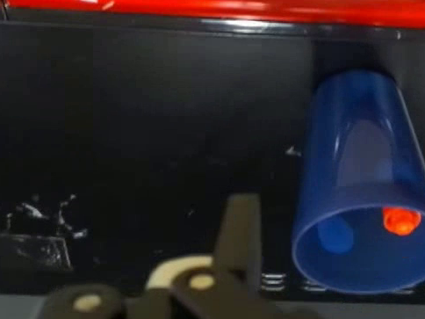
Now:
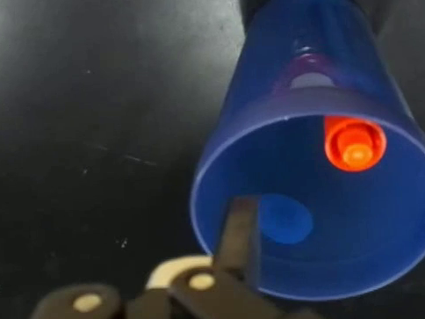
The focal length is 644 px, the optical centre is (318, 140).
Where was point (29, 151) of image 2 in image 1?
[134, 150]
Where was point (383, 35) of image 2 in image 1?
[409, 102]
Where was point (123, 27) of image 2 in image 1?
[224, 80]
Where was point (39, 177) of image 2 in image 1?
[137, 167]
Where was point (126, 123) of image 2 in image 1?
[211, 138]
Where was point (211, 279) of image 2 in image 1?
on the gripper
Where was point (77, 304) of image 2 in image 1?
on the gripper
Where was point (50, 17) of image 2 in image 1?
[173, 69]
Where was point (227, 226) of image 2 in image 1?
on the gripper
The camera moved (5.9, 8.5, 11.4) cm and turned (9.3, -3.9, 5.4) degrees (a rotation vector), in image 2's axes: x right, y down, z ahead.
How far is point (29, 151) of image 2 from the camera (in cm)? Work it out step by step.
Match in image 1: (134, 150)
Lens distortion: small
Without the rotation = (134, 150) rotated by (-9.3, 3.9, -5.4) degrees = (184, 270)
Shift in x = 184 - 29 = 155 px
Pixels from centre = 184 - 318 = -134 px
Depth = (focal length * move right - pixels from centre * move ahead) / shift = (644 * 5.9 - (-134) * 11.4) / 155 = (3799.6 - (-1527.6)) / 155 = 5327.2 / 155 = 34.4 cm
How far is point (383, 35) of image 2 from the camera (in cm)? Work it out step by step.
Match in image 1: (409, 102)
Lens distortion: small
Without the rotation = (409, 102) rotated by (-9.3, 3.9, -5.4) degrees = (455, 196)
Shift in y = 196 - 35 = 161 px
Pixels from centre = 196 - 140 = 56 px
Depth = (focal length * move down - pixels from centre * move ahead) / shift = (644 * 8.5 - 56 * 11.4) / 161 = (5474 - 638.4) / 161 = 4835.6 / 161 = 30.0 cm
